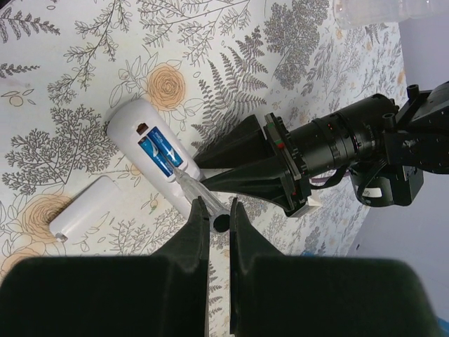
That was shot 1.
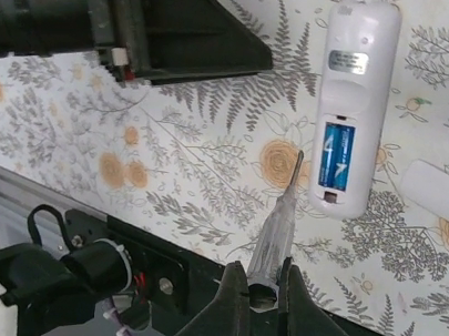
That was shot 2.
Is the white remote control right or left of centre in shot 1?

left

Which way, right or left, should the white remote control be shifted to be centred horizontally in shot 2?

left

